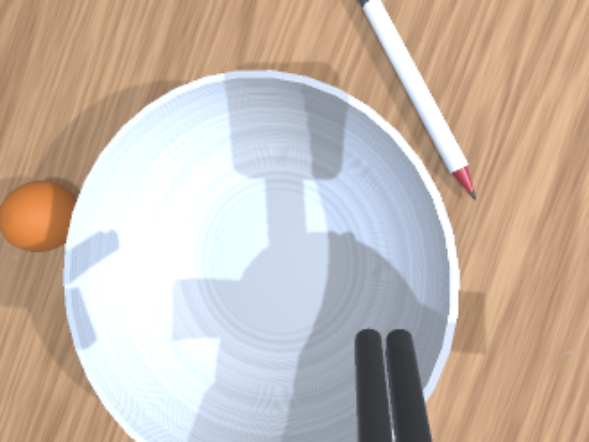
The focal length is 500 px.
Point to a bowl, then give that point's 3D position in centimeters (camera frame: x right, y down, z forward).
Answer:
(255,274), at (-1.7, 2.3, 24.5)

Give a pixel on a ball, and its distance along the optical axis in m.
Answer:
(36, 215), 0.244 m

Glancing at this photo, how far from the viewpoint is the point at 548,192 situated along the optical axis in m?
0.207

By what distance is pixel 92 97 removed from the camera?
26.8 centimetres

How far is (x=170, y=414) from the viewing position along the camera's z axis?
0.232 metres

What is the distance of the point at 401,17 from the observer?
0.219m

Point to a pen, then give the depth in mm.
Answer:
(414, 85), 211 mm

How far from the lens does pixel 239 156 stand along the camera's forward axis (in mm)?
237

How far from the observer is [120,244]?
0.241 metres
